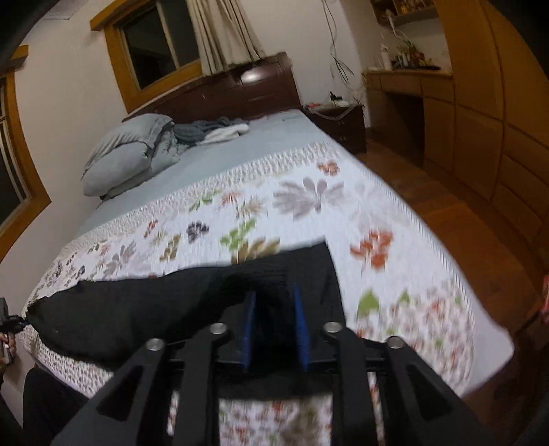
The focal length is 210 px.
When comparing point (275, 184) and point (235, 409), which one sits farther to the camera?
point (275, 184)

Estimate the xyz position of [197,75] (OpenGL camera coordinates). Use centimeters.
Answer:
(-71.7, 148.4, -149.0)

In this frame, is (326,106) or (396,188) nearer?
(396,188)

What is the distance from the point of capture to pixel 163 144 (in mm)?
1243

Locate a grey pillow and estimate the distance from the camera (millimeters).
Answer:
(127, 154), 1056 millimeters

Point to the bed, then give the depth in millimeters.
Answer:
(240, 151), 962 millimeters

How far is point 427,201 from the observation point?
1.05 metres

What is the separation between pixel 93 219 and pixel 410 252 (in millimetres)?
1603

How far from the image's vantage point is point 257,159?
78.2cm

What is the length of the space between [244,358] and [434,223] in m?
1.22

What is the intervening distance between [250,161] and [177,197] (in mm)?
318

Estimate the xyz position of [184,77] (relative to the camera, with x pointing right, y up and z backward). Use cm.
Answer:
(-86.6, 150.1, -149.2)

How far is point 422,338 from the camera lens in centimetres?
17.9

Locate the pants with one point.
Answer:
(154,309)

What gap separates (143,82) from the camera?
59.76 inches

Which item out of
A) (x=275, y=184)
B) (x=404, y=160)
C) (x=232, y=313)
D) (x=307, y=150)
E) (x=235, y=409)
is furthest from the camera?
(x=404, y=160)

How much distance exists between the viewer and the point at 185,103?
1593 mm

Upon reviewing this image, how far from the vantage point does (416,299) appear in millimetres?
219

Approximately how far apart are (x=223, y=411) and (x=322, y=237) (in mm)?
301

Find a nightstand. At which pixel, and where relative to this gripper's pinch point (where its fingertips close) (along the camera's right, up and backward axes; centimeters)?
(340, 127), offset (55.3, 92.4, -142.6)

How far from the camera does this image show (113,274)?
0.49 meters
